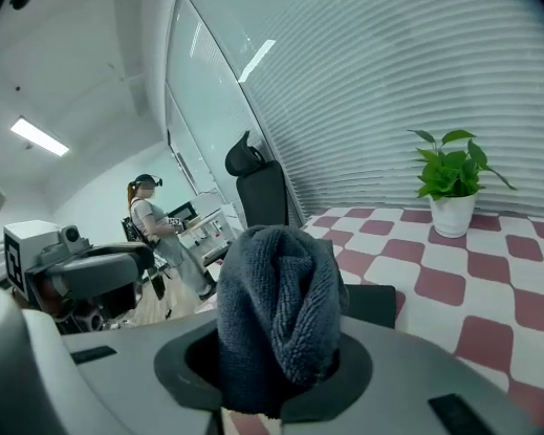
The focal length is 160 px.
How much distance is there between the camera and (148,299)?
7.017 feet

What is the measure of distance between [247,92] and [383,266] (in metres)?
0.852

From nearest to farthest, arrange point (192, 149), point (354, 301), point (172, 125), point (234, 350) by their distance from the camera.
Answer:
point (234, 350)
point (354, 301)
point (192, 149)
point (172, 125)

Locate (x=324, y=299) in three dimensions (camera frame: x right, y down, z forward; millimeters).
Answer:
(24, 37, 65)

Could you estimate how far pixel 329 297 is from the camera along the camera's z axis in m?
0.067

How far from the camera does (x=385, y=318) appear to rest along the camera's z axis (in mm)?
172

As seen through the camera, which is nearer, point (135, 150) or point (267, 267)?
point (267, 267)

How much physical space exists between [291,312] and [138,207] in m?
1.586

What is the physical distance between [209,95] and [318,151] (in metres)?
0.865

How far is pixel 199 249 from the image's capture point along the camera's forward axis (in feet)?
8.517

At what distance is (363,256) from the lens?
0.318 metres

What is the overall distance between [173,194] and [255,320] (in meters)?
3.737

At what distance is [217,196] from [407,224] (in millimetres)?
1681

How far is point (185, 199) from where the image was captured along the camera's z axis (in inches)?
126.50

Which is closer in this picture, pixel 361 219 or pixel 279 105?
pixel 361 219

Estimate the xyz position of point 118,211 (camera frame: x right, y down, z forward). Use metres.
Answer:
(-3.165, -0.163, 2.468)

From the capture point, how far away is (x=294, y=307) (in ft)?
0.205

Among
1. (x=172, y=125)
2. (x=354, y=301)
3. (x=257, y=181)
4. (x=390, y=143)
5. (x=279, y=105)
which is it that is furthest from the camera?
(x=172, y=125)

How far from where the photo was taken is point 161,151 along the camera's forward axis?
2890 millimetres

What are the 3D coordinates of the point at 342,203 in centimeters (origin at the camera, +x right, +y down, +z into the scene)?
(28.8, -5.7, 62.2)

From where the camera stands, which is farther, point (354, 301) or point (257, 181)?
point (257, 181)

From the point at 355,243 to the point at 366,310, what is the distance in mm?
196

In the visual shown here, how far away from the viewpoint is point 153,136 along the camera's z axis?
108.30 inches
